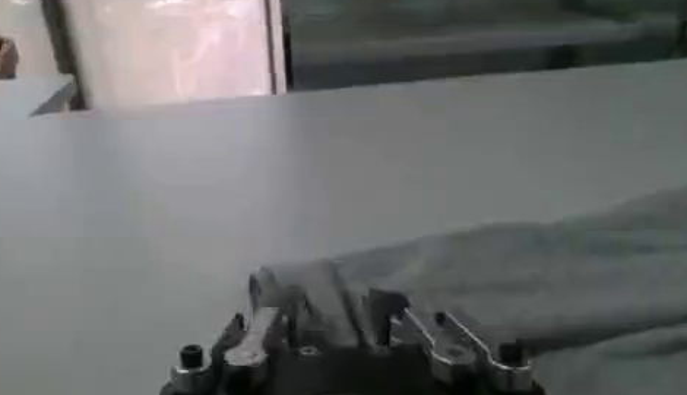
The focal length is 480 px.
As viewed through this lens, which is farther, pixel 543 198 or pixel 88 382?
pixel 543 198

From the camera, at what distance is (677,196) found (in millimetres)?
348

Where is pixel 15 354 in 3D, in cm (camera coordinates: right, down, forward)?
(-16.5, 7.9, 23.0)

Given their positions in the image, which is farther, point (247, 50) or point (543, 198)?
point (247, 50)

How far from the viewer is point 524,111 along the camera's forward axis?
52.9 centimetres

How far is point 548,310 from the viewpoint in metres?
0.253

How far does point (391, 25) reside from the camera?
129.0cm

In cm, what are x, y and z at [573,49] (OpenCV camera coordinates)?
(71.9, -46.7, 155.4)

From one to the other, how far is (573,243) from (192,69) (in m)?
1.567

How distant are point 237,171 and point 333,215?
0.112m

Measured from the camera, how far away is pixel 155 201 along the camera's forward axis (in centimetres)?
36.6

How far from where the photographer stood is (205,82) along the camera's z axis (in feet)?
5.467

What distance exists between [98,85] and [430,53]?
116.3cm

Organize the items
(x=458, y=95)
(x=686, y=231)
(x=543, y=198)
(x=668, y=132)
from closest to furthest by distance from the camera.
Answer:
(x=686, y=231)
(x=543, y=198)
(x=668, y=132)
(x=458, y=95)

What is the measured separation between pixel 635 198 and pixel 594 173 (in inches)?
1.98

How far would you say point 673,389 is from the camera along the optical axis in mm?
219

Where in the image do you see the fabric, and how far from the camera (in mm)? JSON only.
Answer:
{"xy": [540, 275], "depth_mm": 279}

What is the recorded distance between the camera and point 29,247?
31.1 cm
